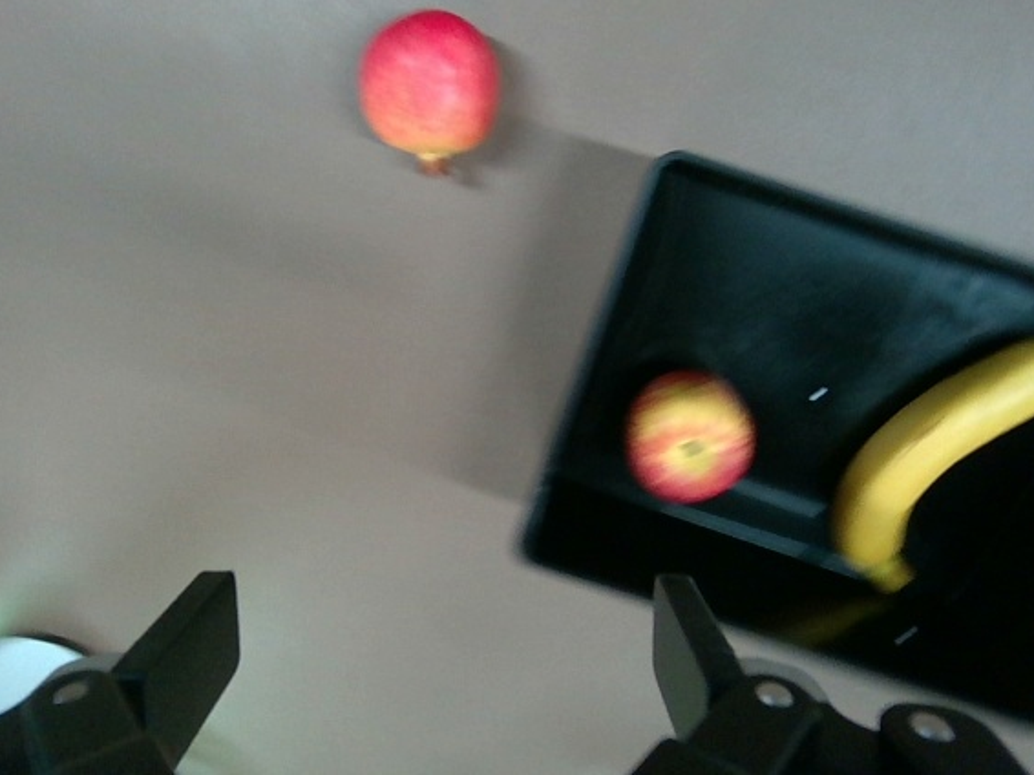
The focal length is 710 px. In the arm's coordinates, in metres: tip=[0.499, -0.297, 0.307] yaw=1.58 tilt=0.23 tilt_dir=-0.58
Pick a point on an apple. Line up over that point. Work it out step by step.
Apple: pixel (689, 423)
Going straight down, the gripper lands at: (535, 307)
Offset right in the picture ≈ 0.092 m
Offset up in the picture ≈ -0.049 m
Picture right, in the arm's axes = (cos(yaw), sin(yaw)) = (cos(1.58), sin(1.58)) = (-0.009, 1.000)
Picture up, in the arm's axes = (-sin(yaw), cos(yaw)) = (-1.000, -0.009)
Move = offset right × picture right + offset up × picture up = 0.092 × (-0.009, 1.000) + (-0.049) × (-1.000, -0.009) = (0.048, 0.092) m
Target = tip + move = (0.499, -0.297) + (0.048, 0.092) = (0.547, -0.205) m
Length of the move = √(0.048² + 0.092²) = 0.104 m
Lined up before moving (within 0.02 m)? 0.104 ≥ 0.02, so no
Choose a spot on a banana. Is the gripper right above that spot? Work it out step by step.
Banana: pixel (992, 395)
Going straight down, the gripper lands at: (535, 307)
Offset right in the picture ≈ 0.268 m
Offset up in the picture ≈ -0.039 m
Picture right, in the arm's axes = (cos(yaw), sin(yaw)) = (cos(1.58), sin(1.58)) = (-0.009, 1.000)
Picture up, in the arm's axes = (-sin(yaw), cos(yaw)) = (-1.000, -0.009)
Move = offset right × picture right + offset up × picture up = 0.268 × (-0.009, 1.000) + (-0.039) × (-1.000, -0.009) = (0.037, 0.268) m
Target = tip + move = (0.499, -0.297) + (0.037, 0.268) = (0.536, -0.029) m
Length of the move = √(0.037² + 0.268²) = 0.271 m
Lined up (within 0.02 m)? 0.271 ≥ 0.02, so no
